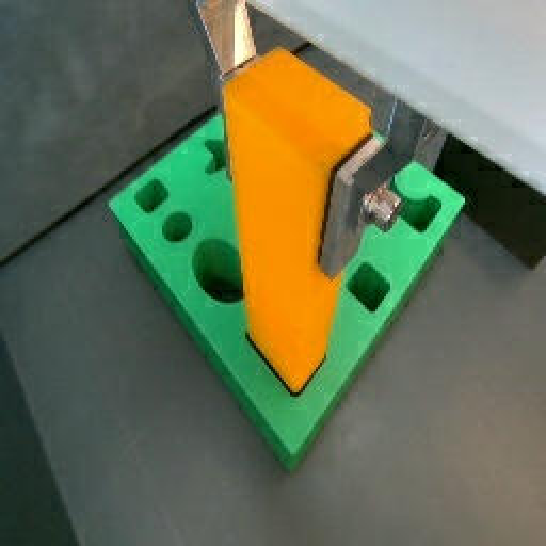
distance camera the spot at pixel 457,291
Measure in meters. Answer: 0.316 meters
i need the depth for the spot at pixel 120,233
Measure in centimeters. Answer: 35.1 centimeters
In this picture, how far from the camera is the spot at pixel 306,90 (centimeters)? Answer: 12.4 centimeters
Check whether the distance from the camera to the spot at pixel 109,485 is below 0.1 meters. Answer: No
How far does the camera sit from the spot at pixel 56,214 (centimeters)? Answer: 35.2 centimeters
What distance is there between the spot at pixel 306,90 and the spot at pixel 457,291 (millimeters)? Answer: 262 millimeters
